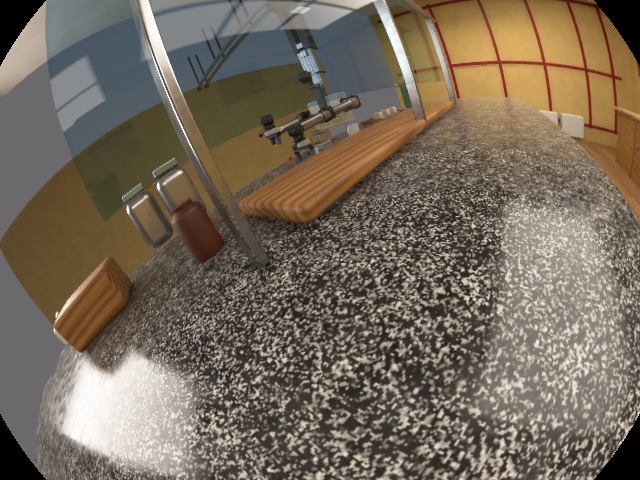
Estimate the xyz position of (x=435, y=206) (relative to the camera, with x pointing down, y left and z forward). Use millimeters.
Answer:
(-74, -257, 438)

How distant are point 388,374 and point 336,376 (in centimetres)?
6.3

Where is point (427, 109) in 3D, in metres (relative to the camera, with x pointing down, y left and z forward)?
(-1.032, -0.851, 1.379)

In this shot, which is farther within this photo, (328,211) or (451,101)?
(451,101)

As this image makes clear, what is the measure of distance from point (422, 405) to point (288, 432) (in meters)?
0.153

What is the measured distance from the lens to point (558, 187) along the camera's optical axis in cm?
30.0

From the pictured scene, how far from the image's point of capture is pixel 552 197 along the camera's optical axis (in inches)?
11.45

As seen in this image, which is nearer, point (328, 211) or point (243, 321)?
point (243, 321)

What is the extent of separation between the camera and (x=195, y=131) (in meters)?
0.321

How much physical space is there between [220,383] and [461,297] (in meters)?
0.374

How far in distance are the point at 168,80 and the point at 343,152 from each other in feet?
2.383

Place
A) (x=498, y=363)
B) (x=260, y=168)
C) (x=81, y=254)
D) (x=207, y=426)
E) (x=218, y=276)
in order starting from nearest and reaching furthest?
(x=498, y=363) → (x=207, y=426) → (x=218, y=276) → (x=81, y=254) → (x=260, y=168)

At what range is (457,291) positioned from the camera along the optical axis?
0.851 ft

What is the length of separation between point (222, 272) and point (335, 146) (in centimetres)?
83.2

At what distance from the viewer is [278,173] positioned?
4.164 ft

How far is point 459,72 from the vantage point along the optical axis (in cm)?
320.6

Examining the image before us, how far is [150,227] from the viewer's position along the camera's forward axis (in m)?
0.794

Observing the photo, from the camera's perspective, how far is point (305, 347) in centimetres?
28.1

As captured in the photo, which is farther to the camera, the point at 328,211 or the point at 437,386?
the point at 328,211

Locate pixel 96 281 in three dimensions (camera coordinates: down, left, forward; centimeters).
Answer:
(15.6, 83.9, 50.6)

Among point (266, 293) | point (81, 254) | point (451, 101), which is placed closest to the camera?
point (266, 293)

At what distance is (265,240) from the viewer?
59.3 cm

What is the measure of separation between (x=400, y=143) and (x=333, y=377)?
904 mm
